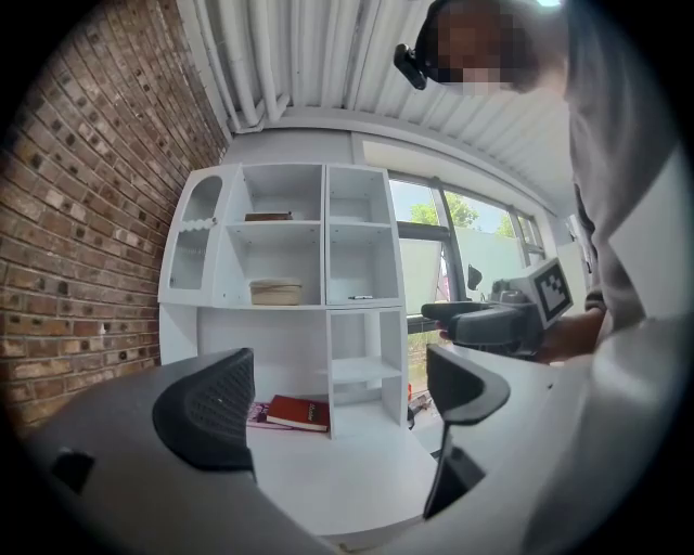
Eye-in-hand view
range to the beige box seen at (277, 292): 57.5 cm
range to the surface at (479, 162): 132.4 cm
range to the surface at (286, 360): 76.0 cm
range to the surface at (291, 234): 68.7 cm
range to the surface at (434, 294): 132.9 cm
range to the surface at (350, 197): 90.6 cm
